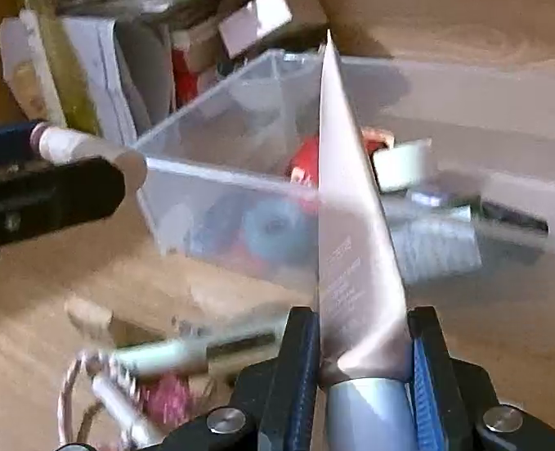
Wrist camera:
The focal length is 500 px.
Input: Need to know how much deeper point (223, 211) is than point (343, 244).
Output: Roughly 0.144 m
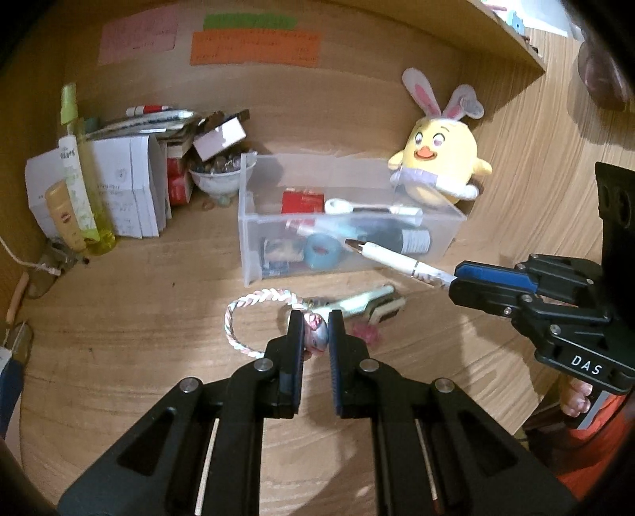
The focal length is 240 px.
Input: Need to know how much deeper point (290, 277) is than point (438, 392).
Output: Roughly 0.186 m
